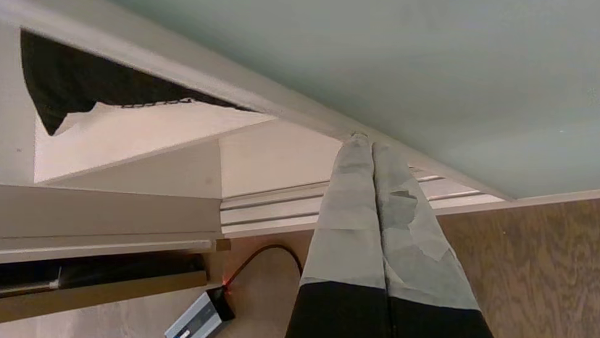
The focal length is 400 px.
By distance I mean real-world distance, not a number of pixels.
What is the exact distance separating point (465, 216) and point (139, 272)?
83.5 centimetres

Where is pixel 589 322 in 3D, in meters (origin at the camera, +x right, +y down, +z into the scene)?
(0.547, 0.291, 0.698)

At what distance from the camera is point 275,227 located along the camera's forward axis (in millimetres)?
1023

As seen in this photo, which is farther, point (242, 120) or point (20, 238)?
point (20, 238)

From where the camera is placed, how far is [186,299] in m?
1.25

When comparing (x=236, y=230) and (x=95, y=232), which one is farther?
(x=236, y=230)

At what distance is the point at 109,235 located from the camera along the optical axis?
0.84 meters

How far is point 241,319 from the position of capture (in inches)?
44.09

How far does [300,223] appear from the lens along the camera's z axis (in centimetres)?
98.3

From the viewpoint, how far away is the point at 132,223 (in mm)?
879

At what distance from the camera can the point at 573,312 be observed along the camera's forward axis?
713 millimetres

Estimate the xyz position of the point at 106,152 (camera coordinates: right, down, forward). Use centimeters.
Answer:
(-28.3, -2.4, 60.9)

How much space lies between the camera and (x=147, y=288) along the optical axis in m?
1.02

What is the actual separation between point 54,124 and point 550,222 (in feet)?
2.88

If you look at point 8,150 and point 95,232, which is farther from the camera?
point 95,232

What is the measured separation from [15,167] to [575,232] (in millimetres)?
1018

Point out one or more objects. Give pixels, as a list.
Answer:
- tall grey-green sliding wardrobe door [429,42]

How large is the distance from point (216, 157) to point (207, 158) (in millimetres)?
40
